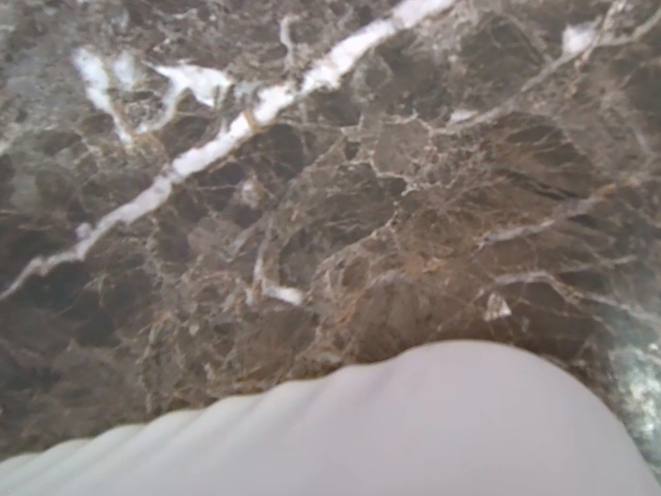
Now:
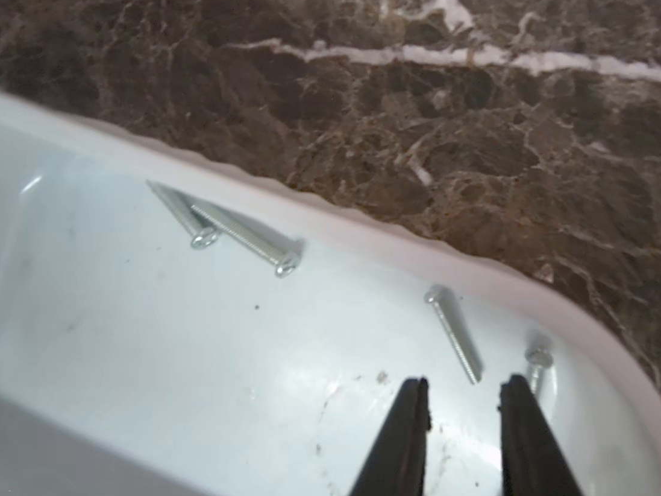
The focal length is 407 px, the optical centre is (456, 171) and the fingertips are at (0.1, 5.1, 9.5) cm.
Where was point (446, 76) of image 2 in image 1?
[240, 162]
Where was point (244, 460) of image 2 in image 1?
out of view
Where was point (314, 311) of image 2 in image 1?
out of view
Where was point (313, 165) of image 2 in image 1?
[163, 371]
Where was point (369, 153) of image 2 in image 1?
[214, 313]
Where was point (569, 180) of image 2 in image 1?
[454, 179]
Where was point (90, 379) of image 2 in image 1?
out of view
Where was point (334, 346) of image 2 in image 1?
out of view
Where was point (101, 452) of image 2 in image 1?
out of view
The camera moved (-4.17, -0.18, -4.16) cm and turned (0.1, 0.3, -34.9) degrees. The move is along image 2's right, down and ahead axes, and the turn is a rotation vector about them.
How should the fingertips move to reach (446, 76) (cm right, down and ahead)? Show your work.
Match in image 1: (240, 162)
Lens distortion: small
Without the rotation = (240, 162) rotated by (-0.1, -0.3, 34.9) degrees = (281, 40)
Shift in x = 281 - 446 = -165 px
Pixels from centre = 281 - 456 = -175 px
Depth = (focal length * move right - pixels from centre * move ahead) / shift = (407 * (-4.17) - (-175) * (-4.16)) / (-165) = (-1697.19 - 728) / (-165) = -2425.19 / (-165) = 14.7 cm
Right of the camera ≈ -0.4 cm
Down from the camera ≈ -3.2 cm
Offset = (right, down, depth) - fingertips = (-0.4, -3.2, 14.7) - (0.1, 5.1, 9.5) = (-0.5, -8.3, 5.2) cm
Would the fingertips close on that exact spot? no
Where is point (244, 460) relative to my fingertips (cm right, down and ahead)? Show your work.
Match in image 1: out of view, so can't triangulate
Depth by eye ≈ 14.9 cm
Right of the camera ≈ -7.8 cm
Down from the camera ≈ 9.9 cm
Offset = (right, down, depth) - fingertips = (-7.8, 9.9, 14.9) - (0.1, 5.1, 9.5) = (-7.9, 4.8, 5.4) cm
Would the fingertips close on that exact spot? no
